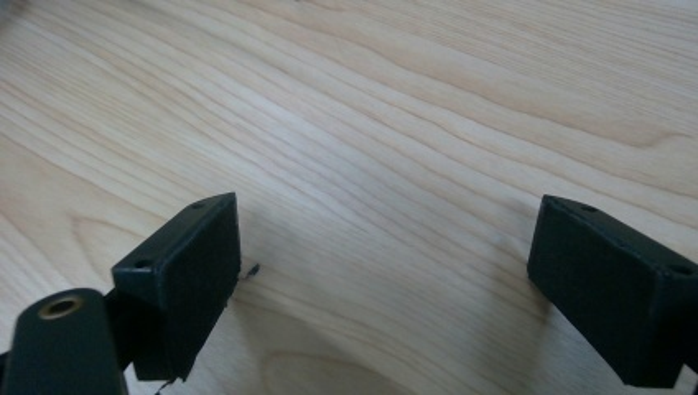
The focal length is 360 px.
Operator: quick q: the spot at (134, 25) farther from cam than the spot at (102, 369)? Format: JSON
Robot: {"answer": true}
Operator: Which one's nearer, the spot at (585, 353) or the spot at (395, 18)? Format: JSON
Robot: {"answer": "spot at (585, 353)"}
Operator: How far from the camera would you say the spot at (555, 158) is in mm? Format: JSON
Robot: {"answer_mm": 117}
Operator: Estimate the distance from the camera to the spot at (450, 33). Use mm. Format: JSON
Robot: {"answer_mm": 147}
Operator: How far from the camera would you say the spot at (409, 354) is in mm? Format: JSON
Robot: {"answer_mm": 92}
